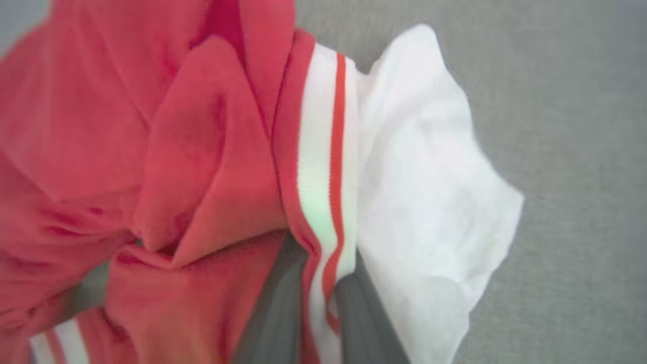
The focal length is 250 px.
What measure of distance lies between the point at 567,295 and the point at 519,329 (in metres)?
0.037

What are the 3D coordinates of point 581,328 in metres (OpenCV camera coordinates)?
(0.150, 0.088, 0.135)

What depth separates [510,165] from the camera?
0.511 ft

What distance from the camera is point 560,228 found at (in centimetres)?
14.7

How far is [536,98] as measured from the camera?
169mm

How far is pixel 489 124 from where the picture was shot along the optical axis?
16.2 centimetres

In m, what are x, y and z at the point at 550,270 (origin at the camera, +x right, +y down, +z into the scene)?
(0.134, 0.056, 0.141)

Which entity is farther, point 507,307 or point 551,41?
point 551,41

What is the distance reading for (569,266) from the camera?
14.2cm

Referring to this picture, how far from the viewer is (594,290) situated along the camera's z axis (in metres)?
0.139

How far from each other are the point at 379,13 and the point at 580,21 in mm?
172

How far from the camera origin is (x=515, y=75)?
173mm

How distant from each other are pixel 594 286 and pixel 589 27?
20.5cm

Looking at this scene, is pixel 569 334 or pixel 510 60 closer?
pixel 569 334

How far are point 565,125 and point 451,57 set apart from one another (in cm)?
9.1

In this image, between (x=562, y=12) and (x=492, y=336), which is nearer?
(x=492, y=336)

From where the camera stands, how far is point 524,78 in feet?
0.567
